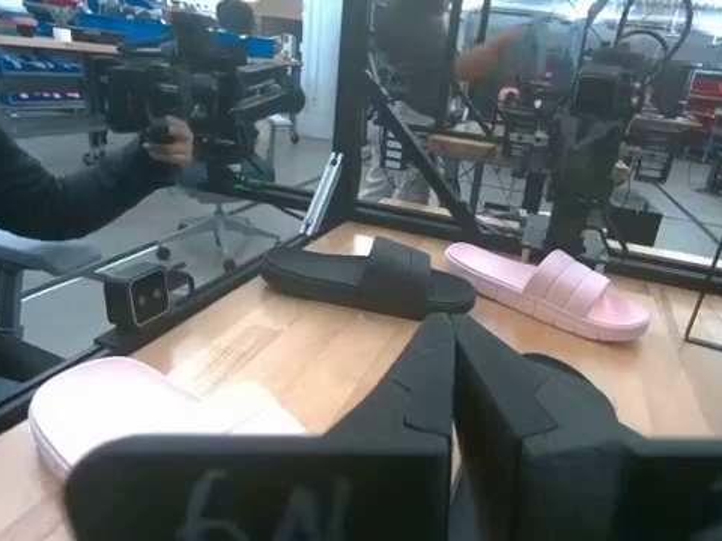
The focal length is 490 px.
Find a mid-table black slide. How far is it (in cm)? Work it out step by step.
Position in the image: (387, 283)
Opposite edges: (268, 253), (474, 293)
Apparent size = √((474 − 268)² + (293 − 253)²) = 210 px
True size ≈ 23.3 cm
Depth = focal length × true size ÷ apparent size = 490 × 23.3 ÷ 210 = 54.4 cm
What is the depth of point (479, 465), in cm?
8.1
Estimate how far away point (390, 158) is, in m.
0.832
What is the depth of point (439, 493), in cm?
3.6
